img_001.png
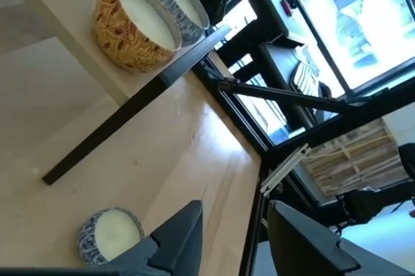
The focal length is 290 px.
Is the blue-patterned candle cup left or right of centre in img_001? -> Left.
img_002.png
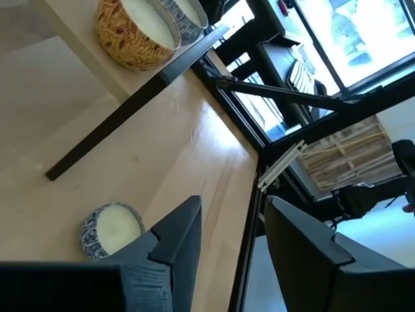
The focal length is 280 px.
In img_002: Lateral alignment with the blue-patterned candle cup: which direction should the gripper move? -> Left.
